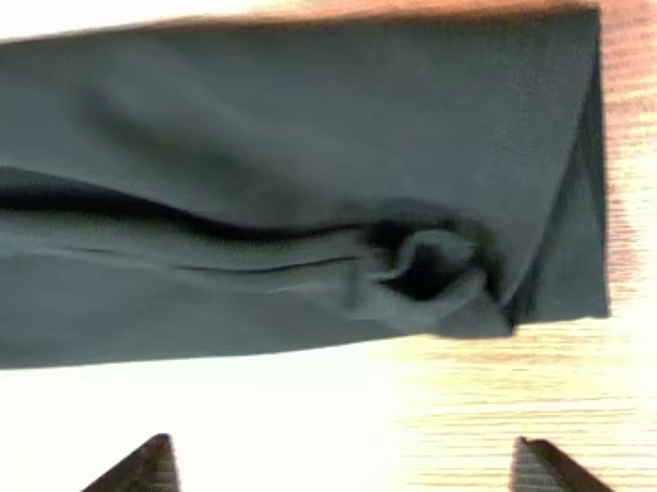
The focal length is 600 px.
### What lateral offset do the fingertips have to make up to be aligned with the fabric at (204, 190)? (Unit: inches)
2.3 inches to the left or so.

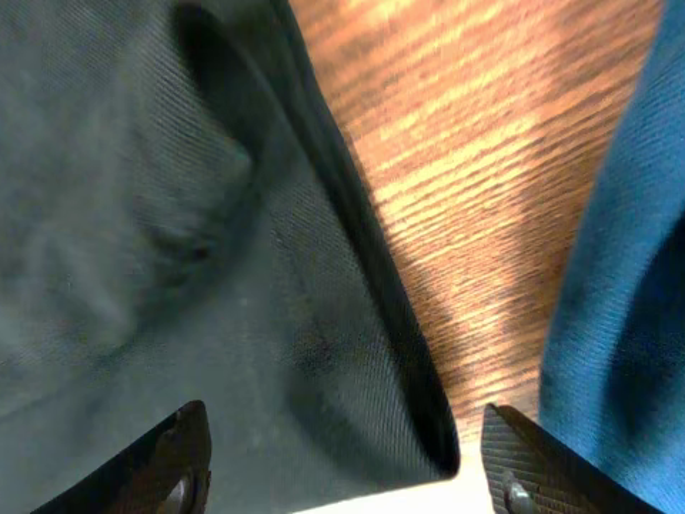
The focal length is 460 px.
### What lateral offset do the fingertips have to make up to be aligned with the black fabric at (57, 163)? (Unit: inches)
3.1 inches to the left or so.

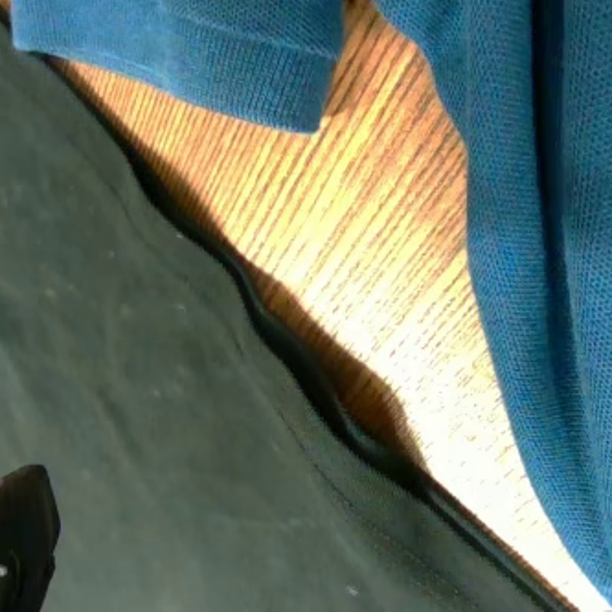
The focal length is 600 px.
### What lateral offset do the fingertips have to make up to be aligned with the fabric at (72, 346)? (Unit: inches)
4.3 inches to the left or so.

